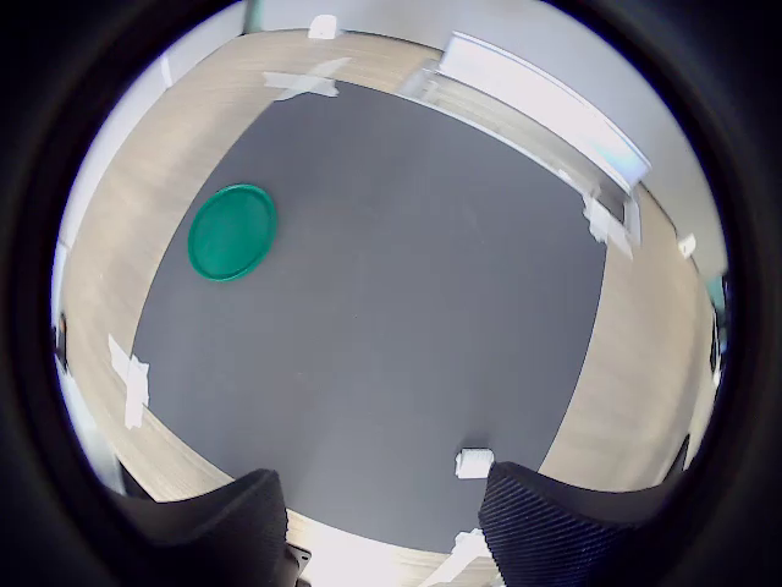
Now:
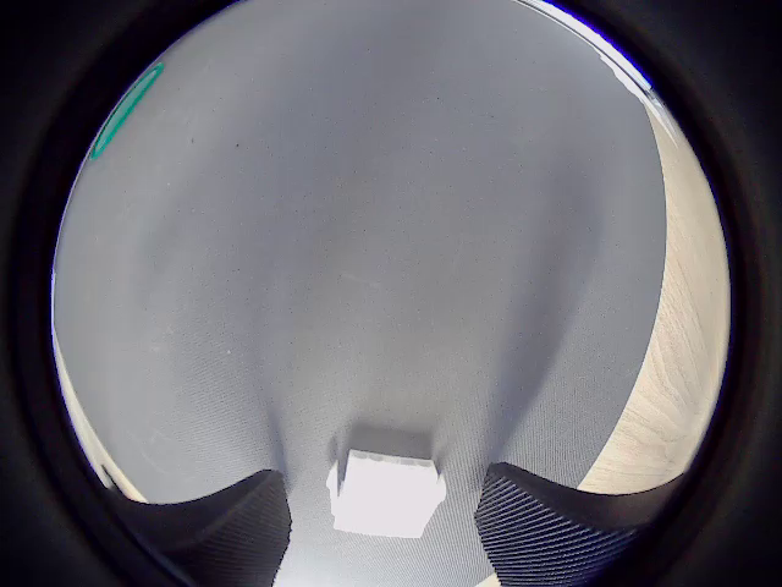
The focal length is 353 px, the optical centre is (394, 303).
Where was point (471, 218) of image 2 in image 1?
[498, 373]
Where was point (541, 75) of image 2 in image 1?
[532, 285]
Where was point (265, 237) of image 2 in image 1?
[434, 386]
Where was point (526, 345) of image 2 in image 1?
[515, 409]
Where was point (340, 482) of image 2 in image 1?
[459, 462]
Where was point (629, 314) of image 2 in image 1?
[558, 392]
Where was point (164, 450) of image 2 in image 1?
[371, 475]
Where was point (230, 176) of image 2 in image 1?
[414, 361]
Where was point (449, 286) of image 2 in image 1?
[491, 395]
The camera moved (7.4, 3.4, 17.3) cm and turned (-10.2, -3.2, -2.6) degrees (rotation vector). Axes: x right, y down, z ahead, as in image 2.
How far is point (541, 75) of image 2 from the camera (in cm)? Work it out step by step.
In image 1: (532, 285)
Lens distortion: too large to triangulate
Depth by eye ≈ 8.7 cm
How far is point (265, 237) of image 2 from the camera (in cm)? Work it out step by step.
In image 1: (434, 386)
Lens distortion: too large to triangulate
Depth by eye ≈ 8.1 cm
